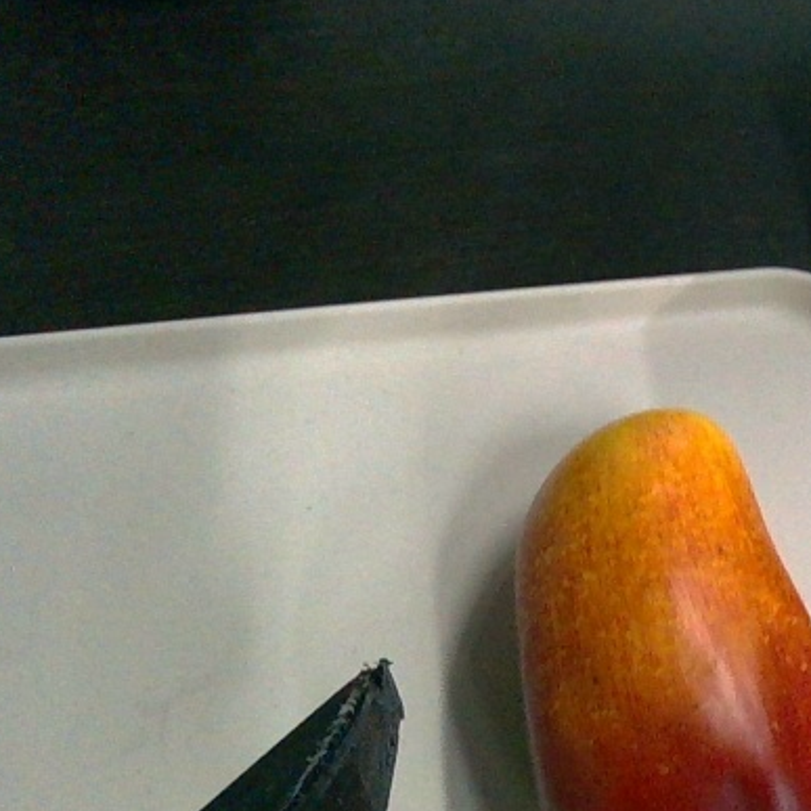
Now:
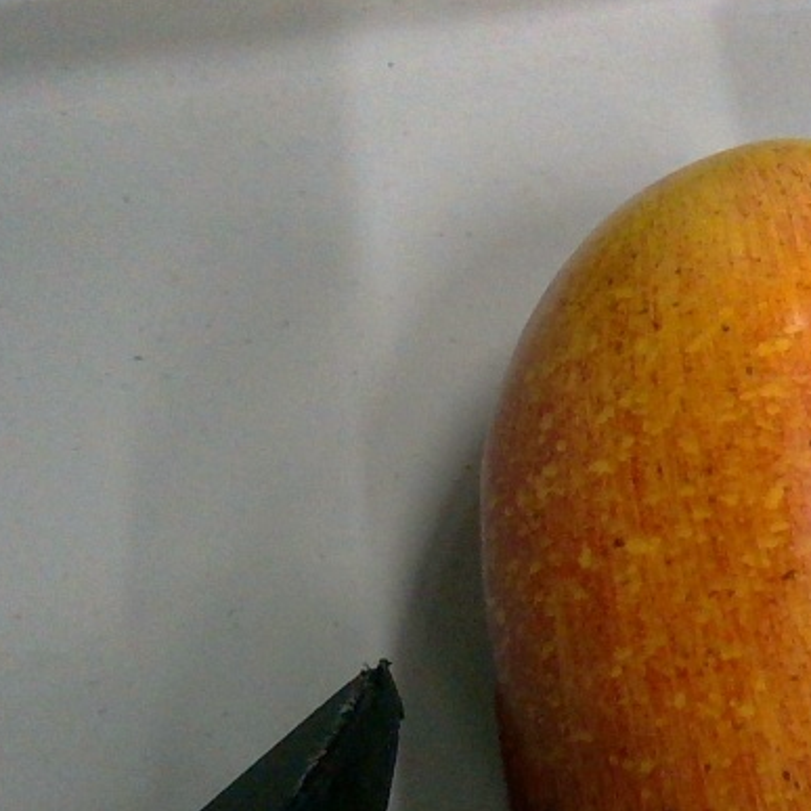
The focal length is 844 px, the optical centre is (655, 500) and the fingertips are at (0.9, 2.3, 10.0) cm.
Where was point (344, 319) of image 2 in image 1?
[429, 488]
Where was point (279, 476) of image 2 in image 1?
[388, 572]
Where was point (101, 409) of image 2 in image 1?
[287, 535]
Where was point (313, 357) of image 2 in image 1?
[411, 507]
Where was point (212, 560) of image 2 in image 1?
[344, 620]
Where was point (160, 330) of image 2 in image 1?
[323, 492]
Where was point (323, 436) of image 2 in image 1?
[415, 550]
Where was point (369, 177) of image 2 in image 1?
[446, 412]
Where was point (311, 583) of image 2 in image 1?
[402, 632]
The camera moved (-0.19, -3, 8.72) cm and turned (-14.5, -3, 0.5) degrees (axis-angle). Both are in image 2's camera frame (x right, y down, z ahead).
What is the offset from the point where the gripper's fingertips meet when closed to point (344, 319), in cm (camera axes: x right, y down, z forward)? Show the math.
Same point in image 1: (429, 488)
Lens distortion: small
Without the rotation = (429, 488) rotated by (14.5, 3, -0.5) degrees = (468, 272)
Disparity in x = 468 - 344 = 124 px
Pixels from centre = 468 - 655 = -187 px
Depth = (focal length × move right - pixels from centre × move ahead) / disparity = (844 × (-0.19) - (-187) × 8.72) / 124 = (-160.36 - (-1630.64)) / 124 = 1470.28 / 124 = 11.9 cm
Right of the camera = (x - centre x) × depth / focal length = (344 - 655) × 11.9 / 844 = -4.4 cm
Down from the camera = (y - centre y) × depth / focal length = (319 - 500) × 11.9 / 844 = -2.6 cm
Offset = (right, down, depth) - fingertips = (-4.4, -2.6, 11.9) - (0.9, 2.3, 10.0) = (-5.3, -4.9, 1.9) cm
Would closing now pinch that exact spot? no
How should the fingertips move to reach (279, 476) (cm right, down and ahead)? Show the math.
Same point in image 1: (388, 572)
Lens distortion: small
Without the rotation = (388, 572) rotated by (14.5, 3, -0.5) degrees = (433, 360)
Disparity in x = 433 - 279 = 154 px
Pixels from centre = 433 - 655 = -222 px
Depth = (focal length × move right - pixels from centre × move ahead) / disparity = (844 × (-0.19) - (-222) × 8.72) / 154 = (-160.36 - (-1935.84)) / 154 = 1775.48 / 154 = 11.5 cm
Right of the camera = (x - centre x) × depth / focal length = (279 - 655) × 11.5 / 844 = -5.1 cm
Down from the camera = (y - centre y) × depth / focal length = (476 - 500) × 11.5 / 844 = -0.3 cm
Offset = (right, down, depth) - fingertips = (-5.1, -0.3, 11.5) - (0.9, 2.3, 10.0) = (-6.0, -2.6, 1.5) cm
Would closing now pinch that exact spot? no
